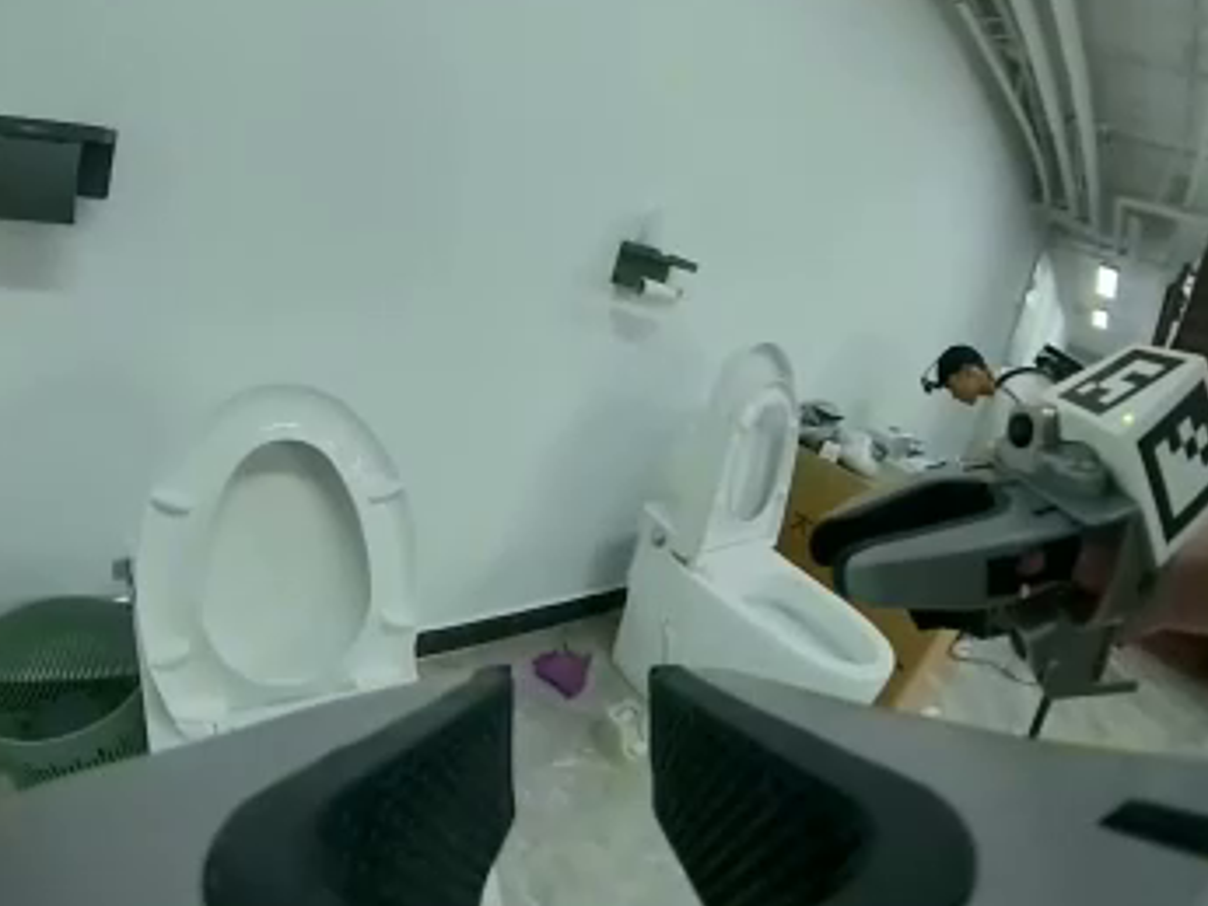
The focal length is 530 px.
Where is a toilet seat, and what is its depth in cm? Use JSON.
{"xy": [274, 540], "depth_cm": 62.6}
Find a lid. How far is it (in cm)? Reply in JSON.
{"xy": [733, 477], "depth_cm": 128.2}
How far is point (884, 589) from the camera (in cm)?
20.3
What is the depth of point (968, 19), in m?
1.673
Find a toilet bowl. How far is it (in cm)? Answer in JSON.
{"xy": [716, 599], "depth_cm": 119.4}
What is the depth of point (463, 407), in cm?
112.7
